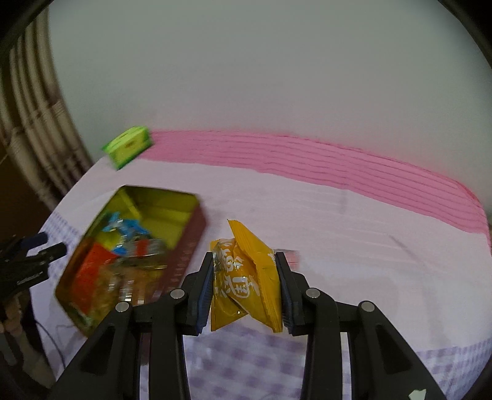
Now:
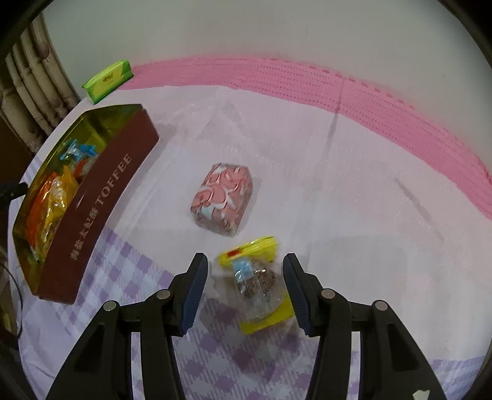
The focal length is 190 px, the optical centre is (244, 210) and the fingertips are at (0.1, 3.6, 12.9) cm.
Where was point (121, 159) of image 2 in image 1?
[187, 246]
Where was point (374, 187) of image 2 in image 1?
[375, 245]
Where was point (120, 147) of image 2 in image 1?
[186, 236]
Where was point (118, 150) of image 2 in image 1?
[185, 239]
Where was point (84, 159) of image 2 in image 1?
[140, 237]
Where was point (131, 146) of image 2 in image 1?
[193, 234]
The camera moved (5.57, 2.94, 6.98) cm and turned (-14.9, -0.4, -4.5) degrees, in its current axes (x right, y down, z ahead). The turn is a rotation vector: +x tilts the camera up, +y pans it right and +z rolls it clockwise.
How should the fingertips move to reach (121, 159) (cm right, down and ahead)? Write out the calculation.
In image 1: (187, 246)
Lens distortion: too large to triangulate
Estimated depth ≈ 15.8 cm
Right of the camera ≈ -12.3 cm
Down from the camera ≈ -5.1 cm
From the fingertips = (right, down, depth) − fingertips = (-12.3, -5.1, 15.8) − (0.1, 3.6, 12.9) = (-12.4, -8.7, 2.9) cm
Between the fingers? no
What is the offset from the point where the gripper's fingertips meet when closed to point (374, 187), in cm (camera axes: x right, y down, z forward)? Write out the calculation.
In image 1: (375, 245)
Lens distortion: too large to triangulate
Estimated depth ≈ 15.2 cm
Right of the camera ≈ 12.7 cm
Down from the camera ≈ -2.2 cm
From the fingertips = (right, down, depth) − fingertips = (12.7, -2.2, 15.2) − (0.1, 3.6, 12.9) = (12.6, -5.8, 2.3) cm
Between the fingers? no
